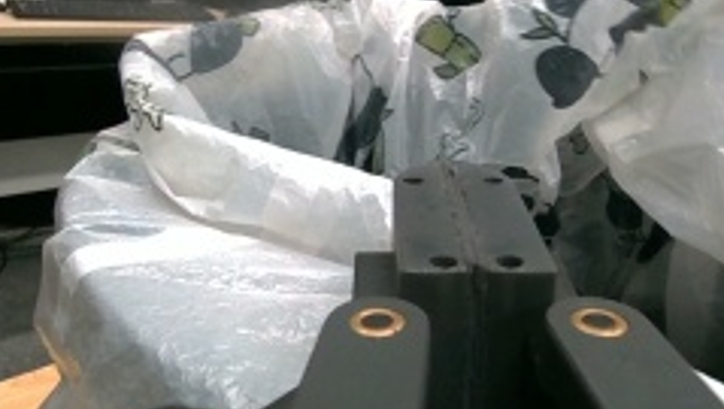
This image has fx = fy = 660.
Report the depth value at point (259, 198).
(A) 30.4 inches
(B) 6.8 inches
(C) 14.4 inches
B
What's the as-the-crow-flies distance from point (616, 368) to point (34, 137)?
(A) 79.6 inches
(B) 50.7 inches
A
Which one is deeper in the image, point (616, 368) or point (483, 204)?
(A) point (616, 368)
(B) point (483, 204)
B
Say the depth of point (46, 213).
(A) 154.4 inches
(B) 80.9 inches
B
From this vantage point, how far off is point (577, 383)?
(A) 2.6 inches
(B) 7.9 inches
(C) 4.5 inches
A
Estimate the distance between the camera and point (19, 322).
(A) 15.8 inches
(B) 7.8 inches
(C) 63.6 inches
(D) 31.7 inches
C
What distance is there between point (46, 213) and point (577, 383)?
(A) 87.6 inches
(B) 165.5 inches
A
